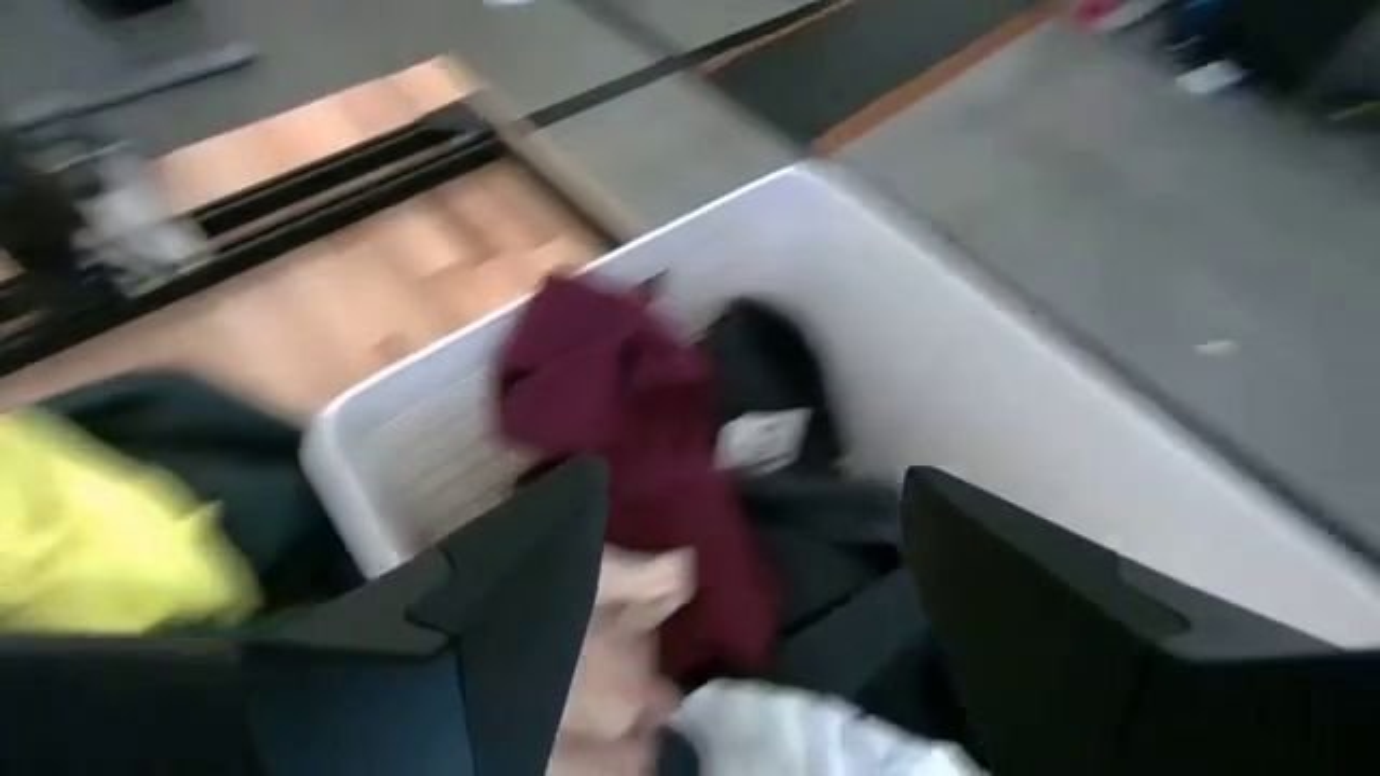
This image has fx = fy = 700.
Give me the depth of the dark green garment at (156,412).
around 35.5 cm

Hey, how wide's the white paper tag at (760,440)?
around 3.1 cm

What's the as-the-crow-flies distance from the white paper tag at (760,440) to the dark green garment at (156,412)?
around 30.9 cm

